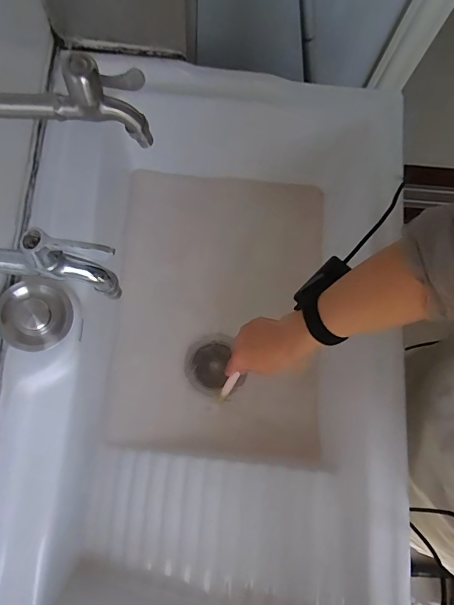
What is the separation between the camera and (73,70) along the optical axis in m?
0.33

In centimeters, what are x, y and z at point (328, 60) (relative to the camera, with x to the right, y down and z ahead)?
(20.6, -49.4, 90.4)

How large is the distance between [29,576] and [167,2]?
1130 millimetres

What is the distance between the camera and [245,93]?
24.91 inches

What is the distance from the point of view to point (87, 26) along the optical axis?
994 millimetres

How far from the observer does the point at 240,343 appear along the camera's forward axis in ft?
1.76

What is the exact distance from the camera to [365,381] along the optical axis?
23.08 inches

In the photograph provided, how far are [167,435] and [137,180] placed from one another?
1.438ft

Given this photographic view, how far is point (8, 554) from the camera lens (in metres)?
0.43

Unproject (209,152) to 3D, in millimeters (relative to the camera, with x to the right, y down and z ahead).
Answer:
(-34, -251, 708)

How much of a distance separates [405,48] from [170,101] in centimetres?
57.5

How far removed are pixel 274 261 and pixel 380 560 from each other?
0.50m

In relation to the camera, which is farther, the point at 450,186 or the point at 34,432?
the point at 450,186

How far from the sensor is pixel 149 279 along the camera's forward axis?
2.223 ft

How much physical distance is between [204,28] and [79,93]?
63.5cm

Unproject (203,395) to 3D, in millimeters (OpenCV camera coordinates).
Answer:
(-41, 160, 642)

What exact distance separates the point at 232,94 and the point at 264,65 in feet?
1.14

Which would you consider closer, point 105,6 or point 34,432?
point 34,432

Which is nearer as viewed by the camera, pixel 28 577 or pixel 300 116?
pixel 28 577

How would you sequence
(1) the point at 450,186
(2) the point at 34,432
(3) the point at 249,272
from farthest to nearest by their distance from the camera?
1. (1) the point at 450,186
2. (3) the point at 249,272
3. (2) the point at 34,432

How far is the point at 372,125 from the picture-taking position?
616mm

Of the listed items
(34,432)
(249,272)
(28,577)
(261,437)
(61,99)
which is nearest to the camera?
(61,99)

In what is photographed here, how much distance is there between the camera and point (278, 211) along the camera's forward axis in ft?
2.50
